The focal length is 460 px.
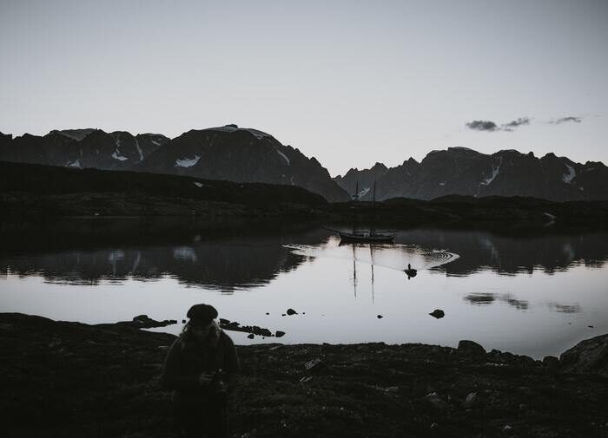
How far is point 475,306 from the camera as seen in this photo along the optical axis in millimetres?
52312

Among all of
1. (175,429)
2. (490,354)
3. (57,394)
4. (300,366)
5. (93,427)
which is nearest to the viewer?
(175,429)

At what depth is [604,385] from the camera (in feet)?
70.7

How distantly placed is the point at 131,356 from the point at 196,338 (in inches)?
650

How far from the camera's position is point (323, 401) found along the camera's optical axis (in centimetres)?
1681

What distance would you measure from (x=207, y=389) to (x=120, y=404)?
28.9 ft

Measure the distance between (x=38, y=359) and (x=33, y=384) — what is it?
4582mm

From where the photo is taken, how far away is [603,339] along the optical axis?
27.6 metres

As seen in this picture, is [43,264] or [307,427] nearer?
[307,427]

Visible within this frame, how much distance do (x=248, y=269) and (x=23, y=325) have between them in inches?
1946

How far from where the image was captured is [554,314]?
4997 centimetres

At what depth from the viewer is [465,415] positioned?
17.3m

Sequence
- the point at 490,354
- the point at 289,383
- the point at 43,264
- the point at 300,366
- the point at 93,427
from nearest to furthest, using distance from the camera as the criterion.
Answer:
the point at 93,427 → the point at 289,383 → the point at 300,366 → the point at 490,354 → the point at 43,264

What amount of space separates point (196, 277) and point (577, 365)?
2061 inches

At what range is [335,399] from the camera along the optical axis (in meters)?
17.0

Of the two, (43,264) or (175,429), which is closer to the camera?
(175,429)

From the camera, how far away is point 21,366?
19.1 metres

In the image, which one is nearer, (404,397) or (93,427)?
(93,427)

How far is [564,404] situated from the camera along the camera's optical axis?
59.9ft

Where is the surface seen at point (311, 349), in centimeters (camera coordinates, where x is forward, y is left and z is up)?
(2967, -47, -841)

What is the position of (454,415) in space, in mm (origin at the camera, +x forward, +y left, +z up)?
(17312, -5636, -7341)

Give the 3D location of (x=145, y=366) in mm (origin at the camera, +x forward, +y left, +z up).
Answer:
(21484, 7357, -6853)

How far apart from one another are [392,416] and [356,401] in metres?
1.51
